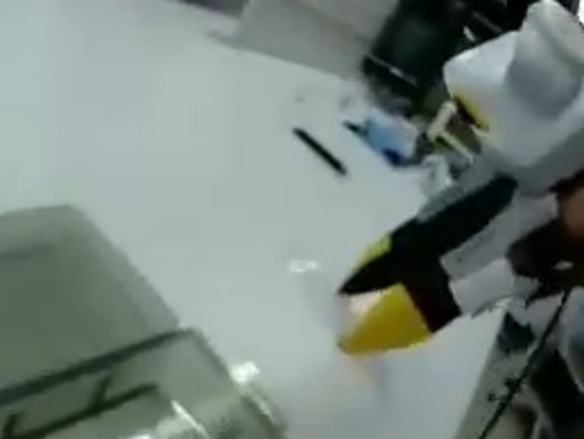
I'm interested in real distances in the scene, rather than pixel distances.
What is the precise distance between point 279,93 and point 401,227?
727 millimetres

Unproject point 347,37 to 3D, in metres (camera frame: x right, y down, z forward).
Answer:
(0.219, -0.616, 1.576)

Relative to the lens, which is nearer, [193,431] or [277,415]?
[193,431]

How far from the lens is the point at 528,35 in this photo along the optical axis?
18.4 cm

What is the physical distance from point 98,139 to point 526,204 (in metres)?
0.383

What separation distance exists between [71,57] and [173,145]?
0.705 ft

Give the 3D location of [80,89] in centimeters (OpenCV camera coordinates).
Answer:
(-23.7, -15.6, 50.6)

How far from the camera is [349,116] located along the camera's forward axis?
117.8 centimetres

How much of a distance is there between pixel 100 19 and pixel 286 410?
76.3cm

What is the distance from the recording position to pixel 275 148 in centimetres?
68.6

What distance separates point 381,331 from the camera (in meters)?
0.239

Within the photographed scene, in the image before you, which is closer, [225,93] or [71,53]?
[71,53]

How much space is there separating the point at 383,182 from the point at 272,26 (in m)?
0.586

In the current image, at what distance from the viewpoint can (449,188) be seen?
0.953ft

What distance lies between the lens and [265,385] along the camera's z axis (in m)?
0.320

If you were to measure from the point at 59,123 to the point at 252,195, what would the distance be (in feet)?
0.718

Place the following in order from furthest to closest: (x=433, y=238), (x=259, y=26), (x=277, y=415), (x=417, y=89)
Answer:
1. (x=417, y=89)
2. (x=259, y=26)
3. (x=277, y=415)
4. (x=433, y=238)

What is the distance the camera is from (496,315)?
29.00 inches

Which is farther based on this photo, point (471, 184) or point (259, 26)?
point (259, 26)

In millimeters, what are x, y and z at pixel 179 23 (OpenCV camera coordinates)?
(-243, -473, 1067)

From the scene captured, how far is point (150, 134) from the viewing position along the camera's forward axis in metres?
0.508

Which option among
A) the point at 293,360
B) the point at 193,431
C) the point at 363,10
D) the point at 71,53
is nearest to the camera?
the point at 193,431

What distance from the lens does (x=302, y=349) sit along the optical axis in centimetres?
37.5
